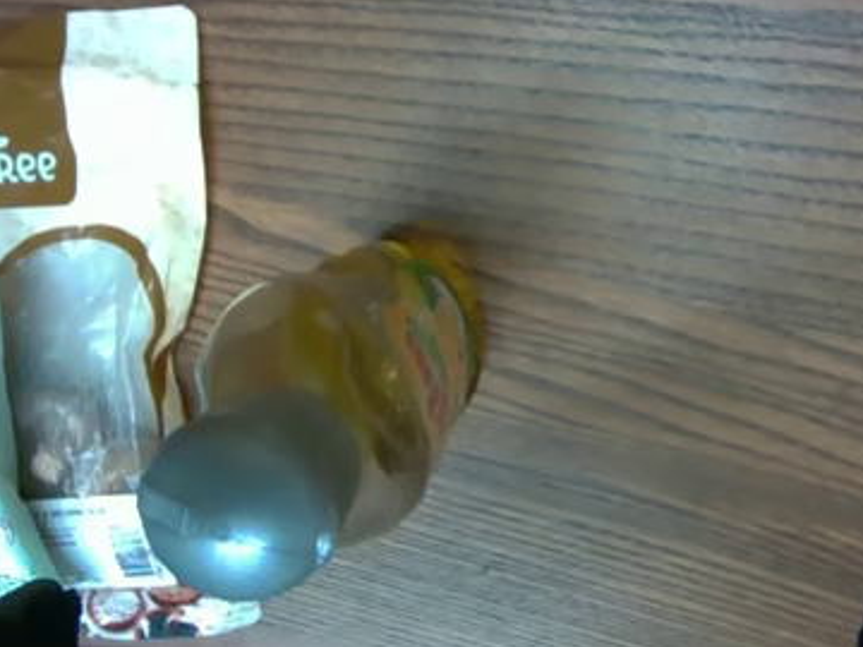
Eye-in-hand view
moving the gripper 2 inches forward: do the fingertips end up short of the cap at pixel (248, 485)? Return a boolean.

false

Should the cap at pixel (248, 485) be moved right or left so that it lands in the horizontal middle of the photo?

right

